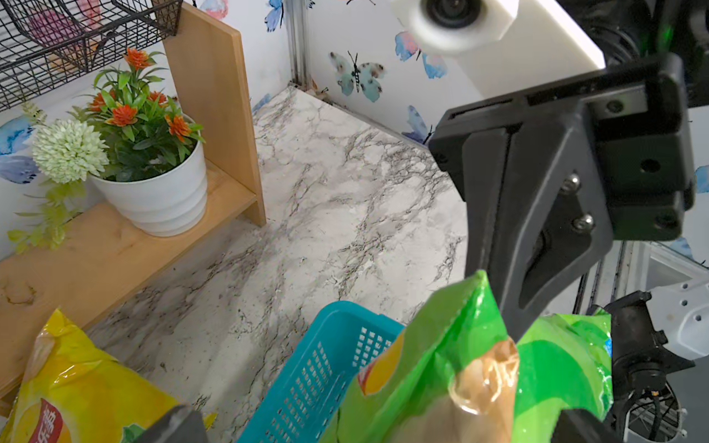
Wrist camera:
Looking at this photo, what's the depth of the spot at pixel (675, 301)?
approx. 37.9 centimeters
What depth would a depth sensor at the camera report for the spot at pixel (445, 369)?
approx. 10.4 centimeters
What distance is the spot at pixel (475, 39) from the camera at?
approx. 10.7 centimeters
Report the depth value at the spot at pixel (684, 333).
approx. 36.5 centimeters
